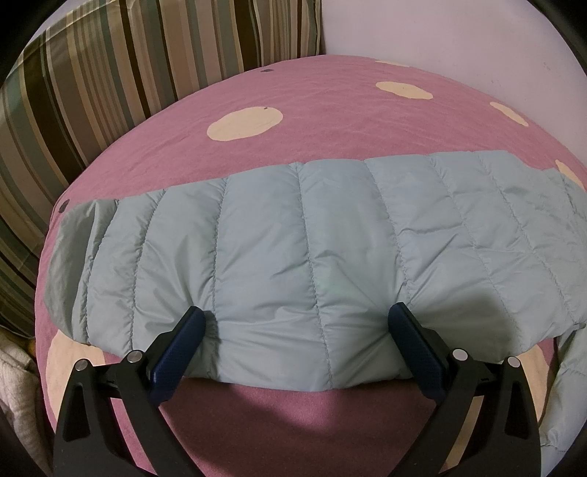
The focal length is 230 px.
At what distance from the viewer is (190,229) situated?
0.138 m

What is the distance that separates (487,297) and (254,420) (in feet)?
0.446

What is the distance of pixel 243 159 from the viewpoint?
0.196 metres

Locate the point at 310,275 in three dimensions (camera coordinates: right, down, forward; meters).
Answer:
(0.007, 0.014, 0.114)

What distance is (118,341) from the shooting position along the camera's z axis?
0.097 meters

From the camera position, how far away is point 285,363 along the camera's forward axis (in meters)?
0.094

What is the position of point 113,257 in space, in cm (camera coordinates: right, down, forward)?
(-13.7, 0.7, 12.9)

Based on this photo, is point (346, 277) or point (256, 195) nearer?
point (346, 277)

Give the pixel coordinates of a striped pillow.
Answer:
[109, 73]

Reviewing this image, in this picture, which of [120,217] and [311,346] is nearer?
[311,346]

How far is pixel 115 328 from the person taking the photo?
0.101 metres

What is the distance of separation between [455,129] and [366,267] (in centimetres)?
25.0

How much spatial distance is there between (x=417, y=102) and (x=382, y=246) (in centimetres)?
29.4

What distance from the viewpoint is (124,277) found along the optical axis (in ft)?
0.392

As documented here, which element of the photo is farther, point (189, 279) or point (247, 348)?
point (189, 279)

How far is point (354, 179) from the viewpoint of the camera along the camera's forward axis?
0.496ft

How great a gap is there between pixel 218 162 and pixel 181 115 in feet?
0.828

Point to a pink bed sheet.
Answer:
(330,109)

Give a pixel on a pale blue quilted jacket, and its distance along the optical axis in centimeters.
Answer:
(311, 238), 12.5 centimeters

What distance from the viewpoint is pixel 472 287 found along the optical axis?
9.5 centimetres
